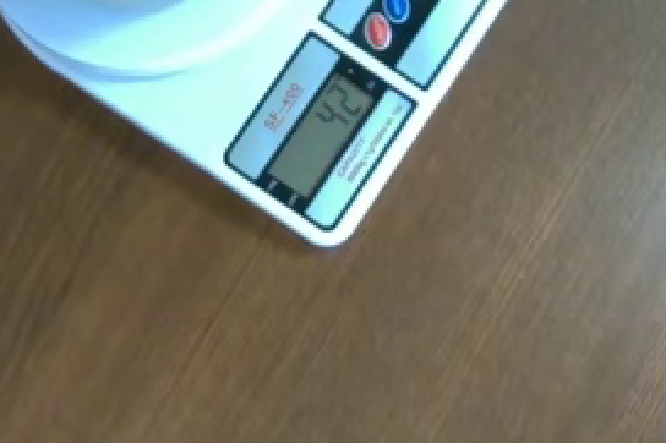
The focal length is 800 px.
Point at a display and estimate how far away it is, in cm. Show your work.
Location: (336, 113)
Edges: (288, 184), (356, 85)
Apparent span = sqrt((356 - 288)^2 + (184 - 85)^2) = 120 px
Real span: about 5.1 cm
Depth = focal length * real span / apparent span = 800 * 5.1 / 120 = 34.0 cm
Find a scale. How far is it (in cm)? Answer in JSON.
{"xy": [282, 74], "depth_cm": 33.8}
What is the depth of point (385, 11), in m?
0.343
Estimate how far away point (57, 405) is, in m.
0.343
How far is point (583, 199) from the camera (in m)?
0.346
